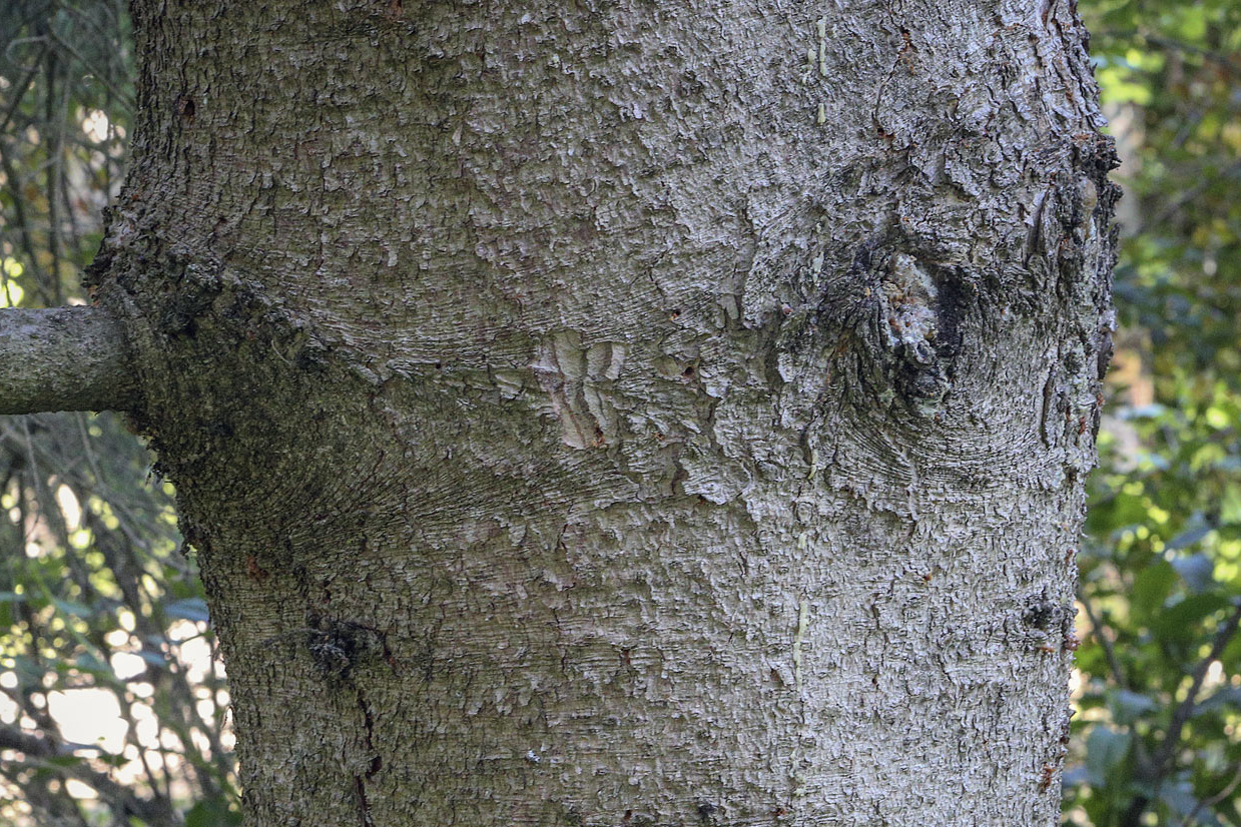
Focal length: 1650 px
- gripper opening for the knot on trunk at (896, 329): 6.2 centimeters.
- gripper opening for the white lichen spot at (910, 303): 2.2 centimeters.
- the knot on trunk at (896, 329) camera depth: 78.8 centimeters.
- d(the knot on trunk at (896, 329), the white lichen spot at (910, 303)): 1.7 centimeters.
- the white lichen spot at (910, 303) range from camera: 79.4 centimeters.
